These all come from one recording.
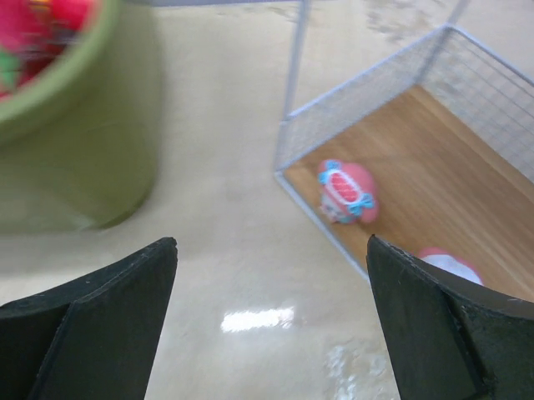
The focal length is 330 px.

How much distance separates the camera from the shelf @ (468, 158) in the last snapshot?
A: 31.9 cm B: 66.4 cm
A
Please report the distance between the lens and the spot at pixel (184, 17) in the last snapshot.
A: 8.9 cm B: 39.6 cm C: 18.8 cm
B
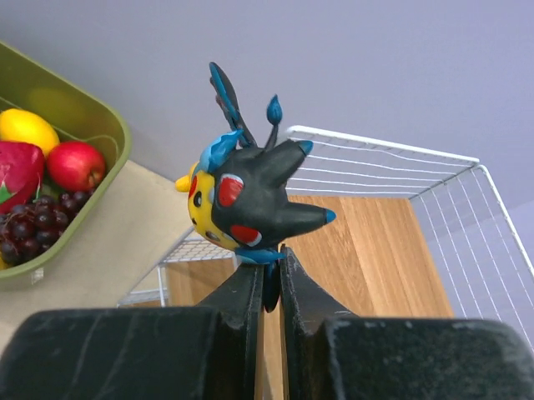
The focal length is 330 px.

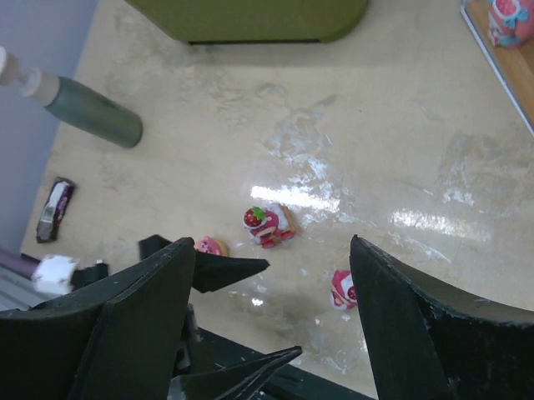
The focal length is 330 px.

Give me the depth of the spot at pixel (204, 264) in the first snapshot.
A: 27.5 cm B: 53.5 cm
A
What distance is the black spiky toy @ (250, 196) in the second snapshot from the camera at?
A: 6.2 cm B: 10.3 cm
B
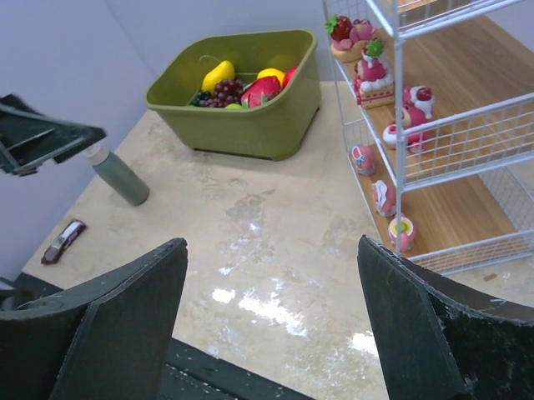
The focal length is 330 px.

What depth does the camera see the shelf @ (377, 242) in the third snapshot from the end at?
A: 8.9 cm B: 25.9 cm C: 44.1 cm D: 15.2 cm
B
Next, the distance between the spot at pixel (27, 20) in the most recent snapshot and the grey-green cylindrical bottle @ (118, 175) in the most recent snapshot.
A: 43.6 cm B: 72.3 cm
A
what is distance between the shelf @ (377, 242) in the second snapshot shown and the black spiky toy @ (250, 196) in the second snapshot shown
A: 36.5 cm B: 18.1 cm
B
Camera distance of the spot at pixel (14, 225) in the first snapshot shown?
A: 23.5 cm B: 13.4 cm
A
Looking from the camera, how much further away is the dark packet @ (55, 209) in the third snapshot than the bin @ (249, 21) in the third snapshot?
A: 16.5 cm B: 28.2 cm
A
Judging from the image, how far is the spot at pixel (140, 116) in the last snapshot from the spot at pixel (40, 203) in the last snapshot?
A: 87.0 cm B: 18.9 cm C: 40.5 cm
C
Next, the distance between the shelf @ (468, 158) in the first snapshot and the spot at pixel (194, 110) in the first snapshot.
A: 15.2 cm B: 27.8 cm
B
